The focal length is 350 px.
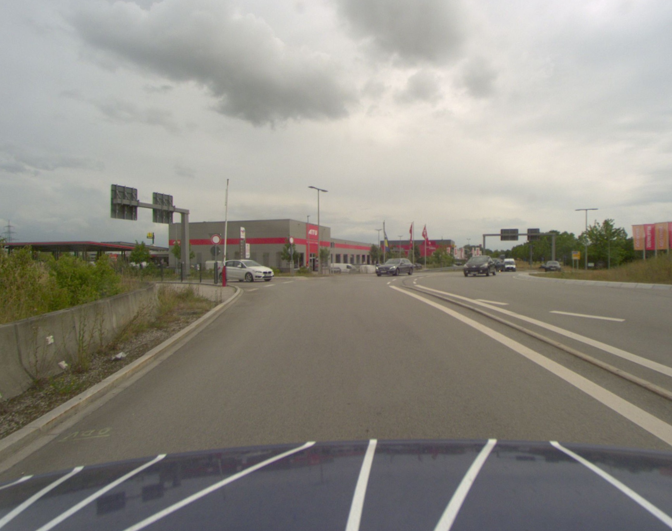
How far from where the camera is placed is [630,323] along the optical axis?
280 inches

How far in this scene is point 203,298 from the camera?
14.8m

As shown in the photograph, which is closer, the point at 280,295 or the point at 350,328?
the point at 350,328

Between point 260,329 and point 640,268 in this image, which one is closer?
point 260,329

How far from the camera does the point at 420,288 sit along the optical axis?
16.6 metres

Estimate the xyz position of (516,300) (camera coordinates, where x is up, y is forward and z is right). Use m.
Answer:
(-1.17, 11.05, 6.00)

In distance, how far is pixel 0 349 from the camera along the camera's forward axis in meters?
4.29

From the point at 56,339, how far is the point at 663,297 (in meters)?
15.3

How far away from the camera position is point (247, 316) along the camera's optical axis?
978cm

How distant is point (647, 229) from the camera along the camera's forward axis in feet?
163

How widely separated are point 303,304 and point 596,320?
27.3ft

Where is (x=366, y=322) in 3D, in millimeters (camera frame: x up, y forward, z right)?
(-1384, 8606, 797)

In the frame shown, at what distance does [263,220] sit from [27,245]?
195 ft

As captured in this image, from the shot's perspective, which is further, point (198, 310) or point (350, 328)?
point (198, 310)

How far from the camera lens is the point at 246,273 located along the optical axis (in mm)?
24267

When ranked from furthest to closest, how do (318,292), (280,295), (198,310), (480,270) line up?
(480,270) → (318,292) → (280,295) → (198,310)

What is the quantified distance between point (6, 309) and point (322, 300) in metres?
8.16

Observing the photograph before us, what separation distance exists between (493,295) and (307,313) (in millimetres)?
7249

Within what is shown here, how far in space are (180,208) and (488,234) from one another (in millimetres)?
49110

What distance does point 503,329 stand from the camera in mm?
7159

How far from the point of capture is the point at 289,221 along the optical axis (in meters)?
59.8

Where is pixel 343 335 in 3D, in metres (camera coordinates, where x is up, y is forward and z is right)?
(-1.41, 7.13, 0.19)

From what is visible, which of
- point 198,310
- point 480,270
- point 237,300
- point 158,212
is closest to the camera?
point 198,310
